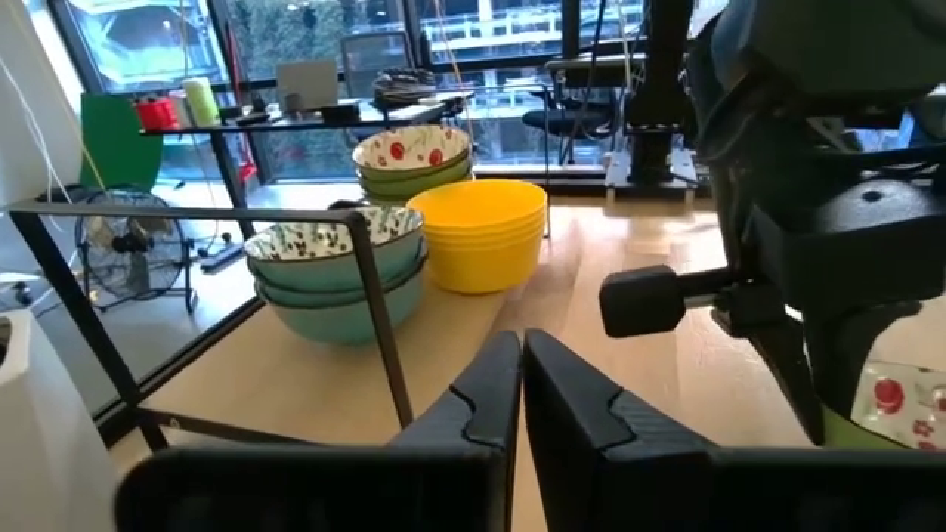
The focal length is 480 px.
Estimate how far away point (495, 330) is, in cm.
42.5
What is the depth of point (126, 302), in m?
2.477
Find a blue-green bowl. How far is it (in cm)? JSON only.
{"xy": [340, 325], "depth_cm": 29.9}
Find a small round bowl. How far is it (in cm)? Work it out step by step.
Location: (399, 154)
Opposite edges: (355, 163), (469, 140)
Apparent size = √((469 - 355)² + (163 - 140)²) = 116 px
Actual size ≈ 12.0 cm
Distance from the camera = focal length · actual size / apparent size = 480 · 12.0 / 116 = 49.7 cm
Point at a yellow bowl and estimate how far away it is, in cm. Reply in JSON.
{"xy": [484, 271], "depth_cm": 37.5}
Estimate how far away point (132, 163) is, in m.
3.452
